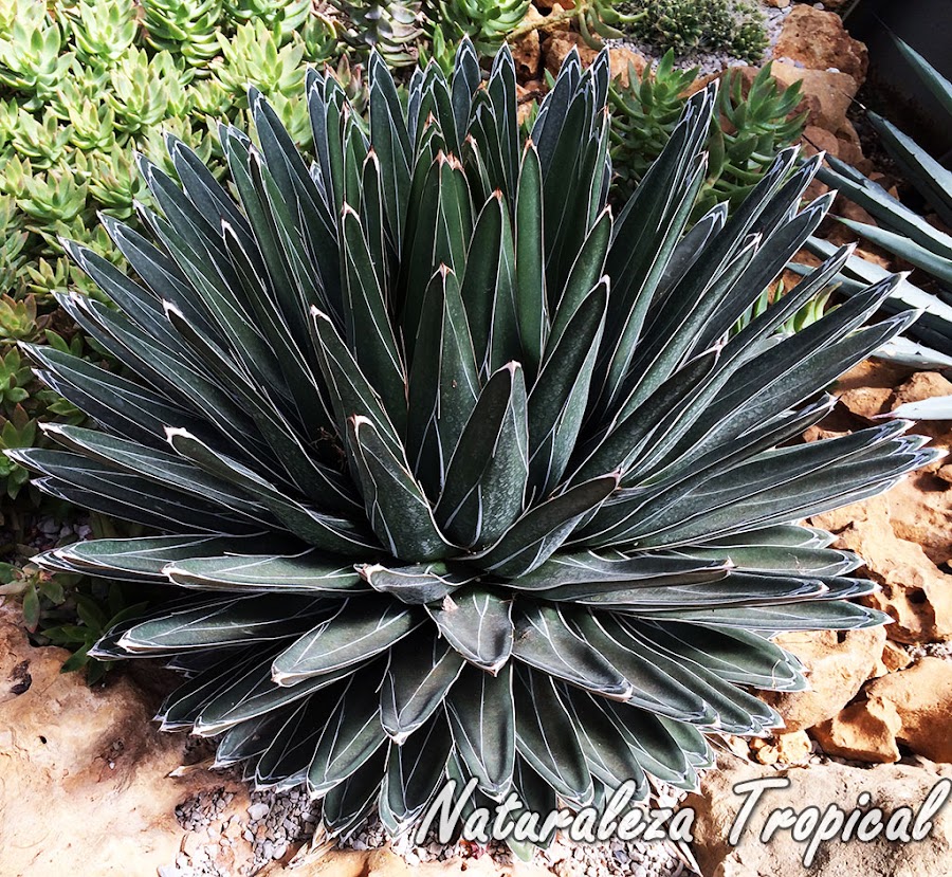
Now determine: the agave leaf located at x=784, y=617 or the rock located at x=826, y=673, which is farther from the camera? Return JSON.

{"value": "rock"}

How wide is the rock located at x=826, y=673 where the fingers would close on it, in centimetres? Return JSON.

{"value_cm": 6.1}

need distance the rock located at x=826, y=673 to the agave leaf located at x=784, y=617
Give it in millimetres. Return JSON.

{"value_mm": 142}

